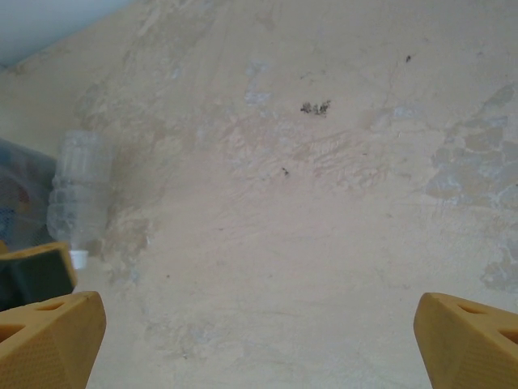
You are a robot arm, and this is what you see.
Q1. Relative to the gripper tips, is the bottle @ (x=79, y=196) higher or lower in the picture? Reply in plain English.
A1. In the picture, the bottle @ (x=79, y=196) appears higher than the gripper tips.

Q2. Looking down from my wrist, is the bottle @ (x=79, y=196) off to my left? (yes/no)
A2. yes

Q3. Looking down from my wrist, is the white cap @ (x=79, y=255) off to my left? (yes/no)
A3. yes

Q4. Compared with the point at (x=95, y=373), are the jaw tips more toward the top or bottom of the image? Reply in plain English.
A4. The jaw tips are nearer the top of the image than the point at (x=95, y=373).

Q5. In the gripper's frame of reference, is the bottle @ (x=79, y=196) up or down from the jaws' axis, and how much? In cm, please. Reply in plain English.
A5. The up/down offset of the bottle @ (x=79, y=196) from the tool axis, in the gripper's frame, is 9.6 cm down.

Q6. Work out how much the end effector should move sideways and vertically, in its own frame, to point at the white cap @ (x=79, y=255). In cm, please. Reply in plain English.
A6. To line the gripper up with the white cap @ (x=79, y=255) in its own frame, it should move 20.9 cm left and 15.7 cm down.

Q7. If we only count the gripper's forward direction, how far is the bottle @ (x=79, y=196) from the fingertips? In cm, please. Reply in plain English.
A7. To be level with the bottle @ (x=79, y=196), the gripper must still advance 25.4 cm.

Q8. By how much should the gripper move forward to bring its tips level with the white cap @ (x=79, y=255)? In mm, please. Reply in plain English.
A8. Moving straight along its axis, the tool tip reaches the level of the white cap @ (x=79, y=255) after 223 mm.

